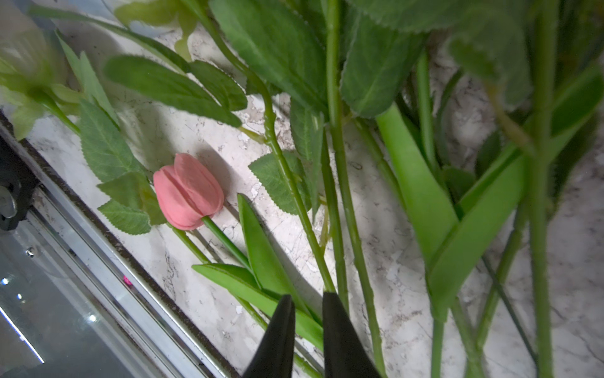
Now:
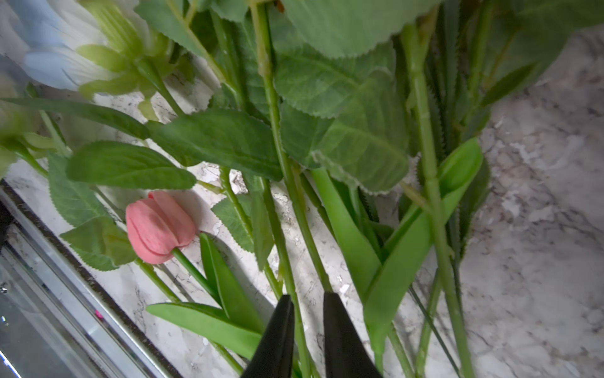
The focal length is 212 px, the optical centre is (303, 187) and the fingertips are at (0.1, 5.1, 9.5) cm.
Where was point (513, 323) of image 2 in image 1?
[595, 294]
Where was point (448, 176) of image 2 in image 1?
[562, 110]
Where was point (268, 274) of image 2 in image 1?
[310, 239]
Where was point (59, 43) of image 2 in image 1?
out of view
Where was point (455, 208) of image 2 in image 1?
[560, 152]
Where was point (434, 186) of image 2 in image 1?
[546, 120]
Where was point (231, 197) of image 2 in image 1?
[275, 148]
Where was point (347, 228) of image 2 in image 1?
[420, 177]
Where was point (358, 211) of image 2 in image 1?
[432, 159]
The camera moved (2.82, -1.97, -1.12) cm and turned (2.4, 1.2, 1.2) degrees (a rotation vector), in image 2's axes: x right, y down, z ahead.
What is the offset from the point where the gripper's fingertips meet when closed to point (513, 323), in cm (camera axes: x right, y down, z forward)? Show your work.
In image 1: (595, 294)
Lens distortion: small
Corrected for the turn = (595, 294) rotated by (-2.4, -1.2, -1.2) degrees = (591, 296)
Shift in x = 591 - 513 = 78 px
Pixels from centre = 591 - 303 = 288 px
Depth = (focal length * move right - pixels from centre * move ahead) / shift = (212 * 2.82 - 288 * (-1.12)) / 78 = (597.84 - (-322.56)) / 78 = 920.4 / 78 = 11.8 cm
Right of the camera: about 11.8 cm
Down from the camera: about 7.1 cm
From the fingertips = (right, down, depth) - fingertips = (11.8, 7.1, 11.8) - (0.1, 5.1, 9.5) = (11.7, 2.0, 2.3) cm
If I closed now, would that point be between the fingertips? no
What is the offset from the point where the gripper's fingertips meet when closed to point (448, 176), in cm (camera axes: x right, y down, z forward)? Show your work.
In image 1: (562, 110)
Lens distortion: small
Corrected for the turn = (562, 110) rotated by (-2.4, -1.2, -1.2) degrees = (546, 117)
Shift in x = 546 - 448 = 98 px
Pixels from centre = 546 - 303 = 243 px
Depth = (focal length * move right - pixels from centre * move ahead) / shift = (212 * 2.82 - 243 * (-1.12)) / 98 = (597.84 - (-272.16)) / 98 = 870 / 98 = 8.9 cm
Right of the camera = (x - centre x) * depth / focal length = (448 - 303) * 8.9 / 212 = 6.1 cm
Down from the camera = (y - centre y) * depth / focal length = (176 - 187) * 8.9 / 212 = -0.5 cm
From the fingertips = (right, down, depth) - fingertips = (6.1, -0.5, 8.9) - (0.1, 5.1, 9.5) = (6.0, -5.6, -0.6) cm
If I closed now, would that point be between the fingertips? no
